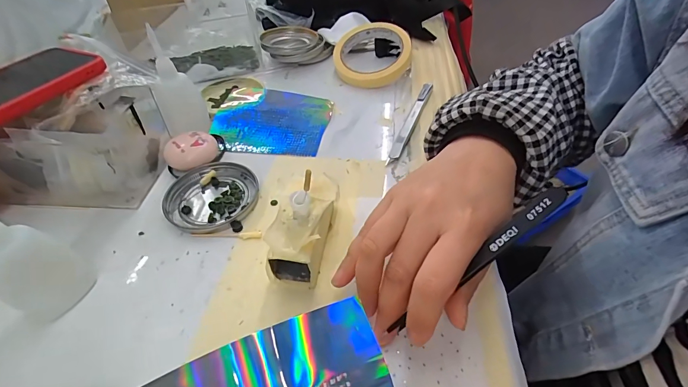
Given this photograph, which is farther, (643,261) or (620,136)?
(620,136)

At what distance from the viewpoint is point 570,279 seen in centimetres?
26.4

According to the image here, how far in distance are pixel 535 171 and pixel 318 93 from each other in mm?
269

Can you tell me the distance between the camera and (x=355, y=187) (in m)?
0.318

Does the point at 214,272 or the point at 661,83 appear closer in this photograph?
the point at 661,83

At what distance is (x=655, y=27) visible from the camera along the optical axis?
0.754 ft

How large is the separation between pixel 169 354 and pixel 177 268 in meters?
0.066

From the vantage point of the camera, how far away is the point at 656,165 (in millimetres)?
202

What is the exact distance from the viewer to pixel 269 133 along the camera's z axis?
376mm

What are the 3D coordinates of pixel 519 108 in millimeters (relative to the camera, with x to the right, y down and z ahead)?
(130, -63, 263)

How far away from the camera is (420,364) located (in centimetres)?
21.1

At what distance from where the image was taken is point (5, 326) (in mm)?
235

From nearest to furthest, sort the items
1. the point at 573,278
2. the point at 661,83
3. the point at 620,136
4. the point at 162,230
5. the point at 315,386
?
1. the point at 315,386
2. the point at 661,83
3. the point at 620,136
4. the point at 573,278
5. the point at 162,230

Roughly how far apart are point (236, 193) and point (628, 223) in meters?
0.291

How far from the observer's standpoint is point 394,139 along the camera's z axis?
0.363m

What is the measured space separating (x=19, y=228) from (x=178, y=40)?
1.432ft

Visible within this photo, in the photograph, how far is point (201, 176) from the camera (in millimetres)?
332

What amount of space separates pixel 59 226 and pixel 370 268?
278mm

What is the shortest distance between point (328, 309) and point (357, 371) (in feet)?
0.091

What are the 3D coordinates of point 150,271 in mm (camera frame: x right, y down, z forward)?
(-146, 59, 266)

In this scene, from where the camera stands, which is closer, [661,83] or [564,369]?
[661,83]

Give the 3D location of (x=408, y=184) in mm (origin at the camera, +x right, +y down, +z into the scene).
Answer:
(42, -6, 228)

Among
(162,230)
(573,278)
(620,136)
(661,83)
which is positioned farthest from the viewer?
(162,230)
